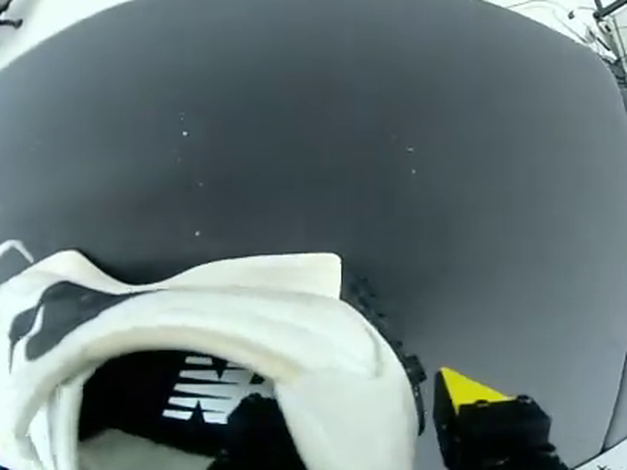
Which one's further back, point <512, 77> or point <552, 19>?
Point <552, 19>

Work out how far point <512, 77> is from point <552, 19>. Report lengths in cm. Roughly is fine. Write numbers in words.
One hundred forty-four centimetres

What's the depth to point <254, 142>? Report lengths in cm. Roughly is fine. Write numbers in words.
Sixteen centimetres

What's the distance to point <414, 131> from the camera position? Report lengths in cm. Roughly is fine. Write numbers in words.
Sixteen centimetres

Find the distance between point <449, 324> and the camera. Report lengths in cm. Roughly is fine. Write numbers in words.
Sixteen centimetres

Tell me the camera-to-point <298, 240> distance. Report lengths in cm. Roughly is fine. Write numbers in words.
Sixteen centimetres

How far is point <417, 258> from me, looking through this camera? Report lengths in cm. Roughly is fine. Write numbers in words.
Sixteen centimetres

